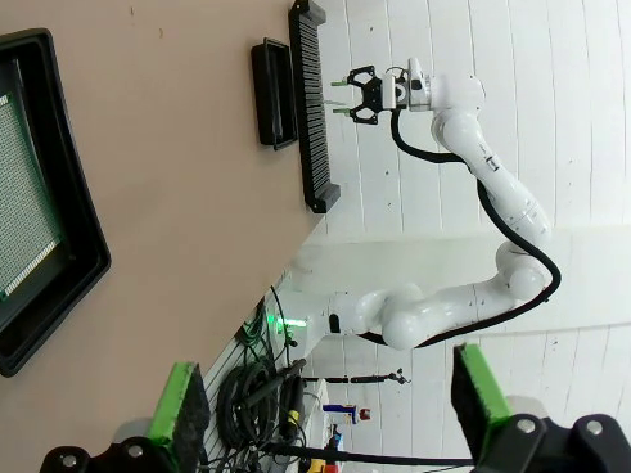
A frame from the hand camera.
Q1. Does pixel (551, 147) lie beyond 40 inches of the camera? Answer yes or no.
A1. Yes

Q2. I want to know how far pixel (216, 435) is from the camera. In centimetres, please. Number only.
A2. 86.9

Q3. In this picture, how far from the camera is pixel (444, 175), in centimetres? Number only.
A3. 212.6

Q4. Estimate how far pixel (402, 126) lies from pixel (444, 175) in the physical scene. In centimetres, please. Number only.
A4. 30.3

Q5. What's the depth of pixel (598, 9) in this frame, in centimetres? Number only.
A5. 170.1

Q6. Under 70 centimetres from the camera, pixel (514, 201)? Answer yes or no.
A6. No

